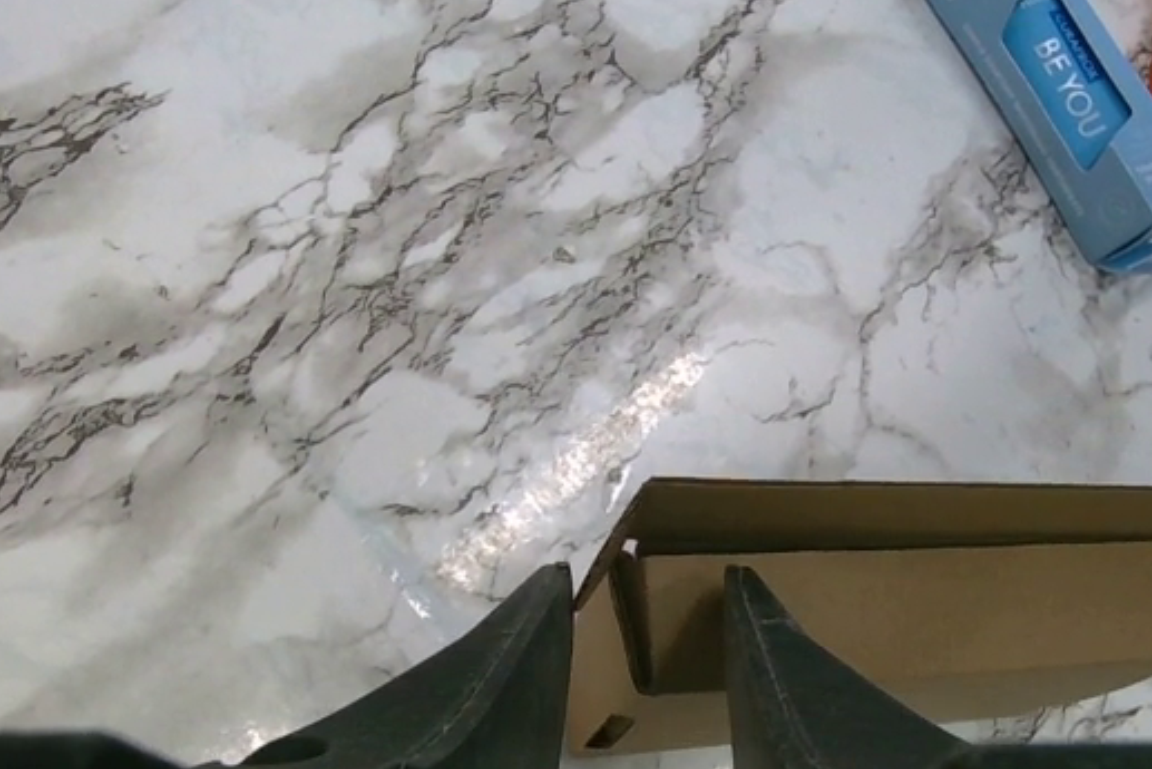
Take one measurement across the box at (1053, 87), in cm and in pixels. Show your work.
Physical size ≈ 4.7 cm
Edge pixels: (1006, 117), (1117, 48)
Size in pixels = √((1117 − 1006)² + (117 − 48)²) = 131 px
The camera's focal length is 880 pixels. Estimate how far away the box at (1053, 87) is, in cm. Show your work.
Distance from the camera = focal length × physical size / size in pixels = 880 × 4.7 / 131 = 31.6 cm
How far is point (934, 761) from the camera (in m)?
0.07
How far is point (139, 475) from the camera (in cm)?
20.9
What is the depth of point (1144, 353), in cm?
32.6
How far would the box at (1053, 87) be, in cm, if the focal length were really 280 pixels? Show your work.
Distance from the camera = focal length × physical size / size in pixels = 280 × 4.7 / 131 = 10.0 cm
